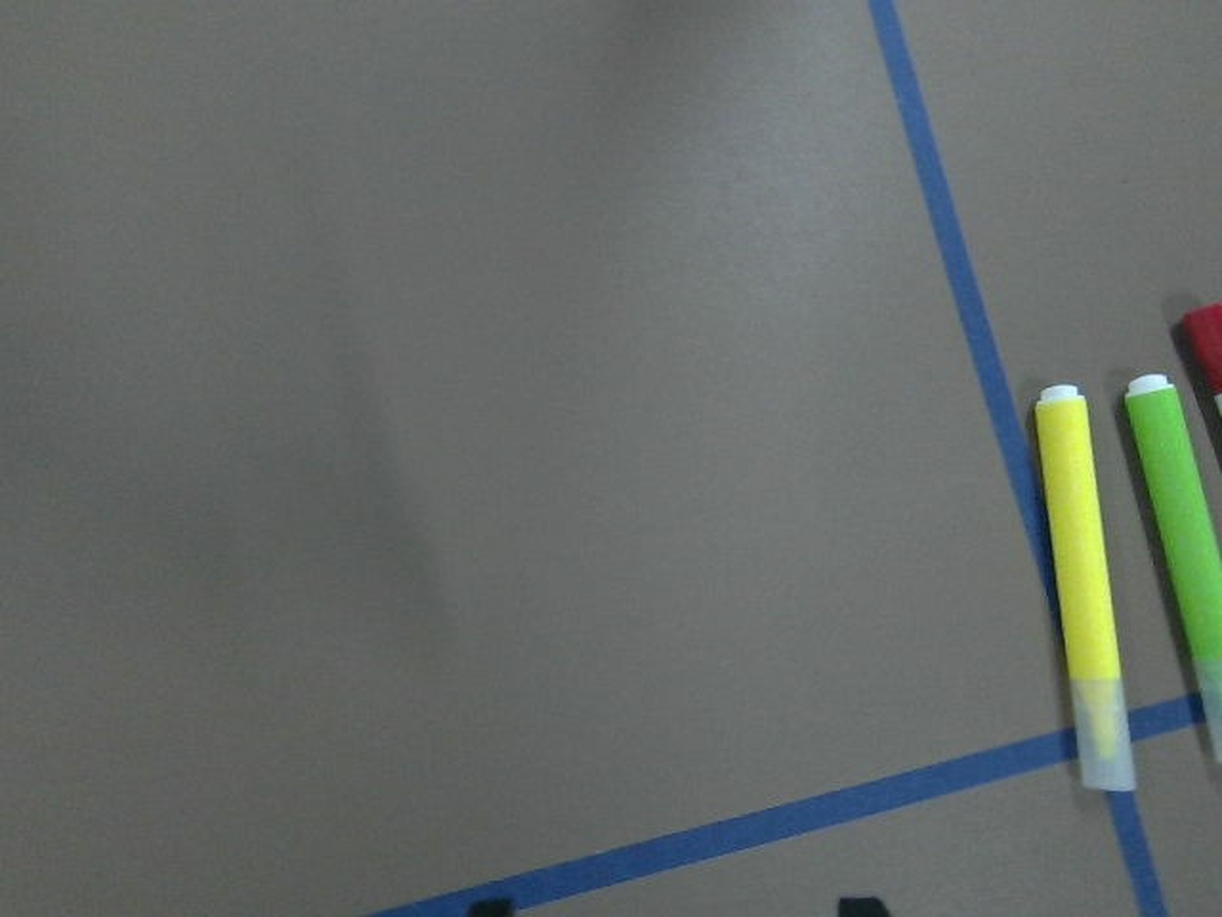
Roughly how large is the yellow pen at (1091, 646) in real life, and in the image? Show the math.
Real size ≈ 13.6 cm
Opposite edges: (1057, 387), (1110, 790)
Size in the image = √((1110 − 1057)² + (790 − 387)²) = 406 px
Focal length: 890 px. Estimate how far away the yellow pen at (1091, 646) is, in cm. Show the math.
Distance = focal length × real size / size in the image = 890 × 13.6 / 406 = 29.8 cm
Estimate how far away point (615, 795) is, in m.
0.280
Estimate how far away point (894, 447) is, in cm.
30.6
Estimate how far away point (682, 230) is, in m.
0.309
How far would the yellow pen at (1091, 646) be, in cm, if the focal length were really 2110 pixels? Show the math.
Distance = focal length × real size / size in the image = 2110 × 13.6 / 406 = 70.7 cm
